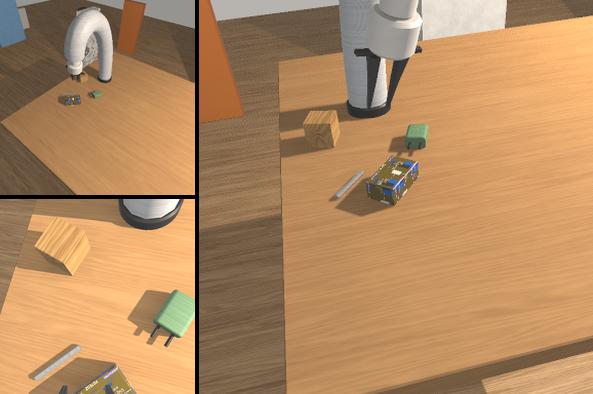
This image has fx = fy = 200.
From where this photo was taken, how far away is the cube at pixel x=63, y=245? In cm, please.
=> Estimated at 24.8 centimetres.
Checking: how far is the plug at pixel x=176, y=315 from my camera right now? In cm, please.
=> I'd say 24.1 centimetres.
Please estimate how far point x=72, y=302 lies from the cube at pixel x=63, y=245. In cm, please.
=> The distance is about 8.0 centimetres.
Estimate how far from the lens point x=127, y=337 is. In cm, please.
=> It's 26.3 centimetres away.
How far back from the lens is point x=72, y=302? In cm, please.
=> About 28.2 centimetres.
